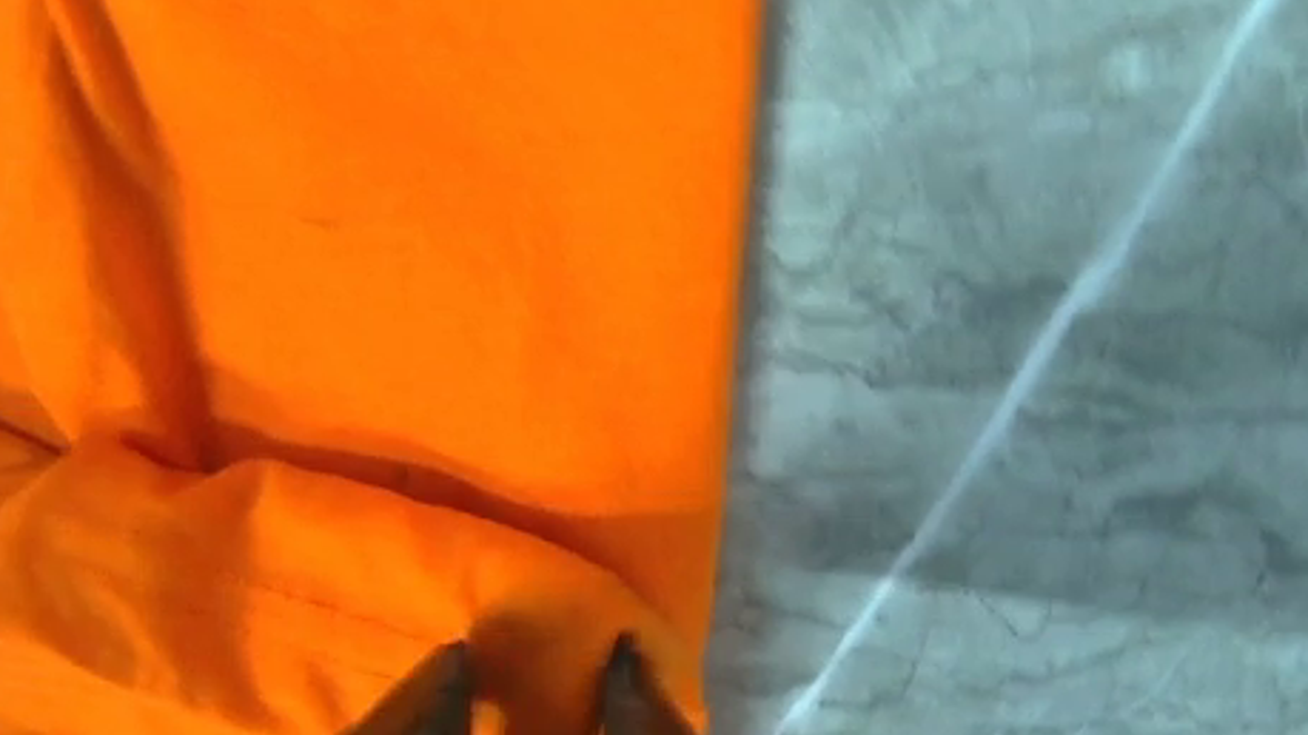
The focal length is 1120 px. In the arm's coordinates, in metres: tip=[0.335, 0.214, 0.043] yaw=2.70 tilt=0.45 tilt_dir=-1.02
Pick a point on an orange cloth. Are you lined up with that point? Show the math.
Orange cloth: pixel (203, 257)
Where the gripper would land: (548, 651)
Error right in the picture ≈ -0.058 m
Error up in the picture ≈ 0.042 m
Picture right, in the arm's axes = (cos(yaw), sin(yaw)) = (cos(2.70), sin(2.70)) = (-0.904, 0.427)
Picture up, in the arm's axes = (-sin(yaw), cos(yaw)) = (-0.427, -0.904)
Move = error right × picture right + error up × picture up = -0.058 × (-0.904, 0.427) + 0.042 × (-0.427, -0.904) = (0.034, -0.063) m
Target = tip + move = (0.335, 0.214) + (0.034, -0.063) = (0.369, 0.151) m
Length of the move = √(0.034² + (-0.063)²) = 0.072 m
Lined up (within 0.02 m)? 0.072 ≥ 0.02, so no
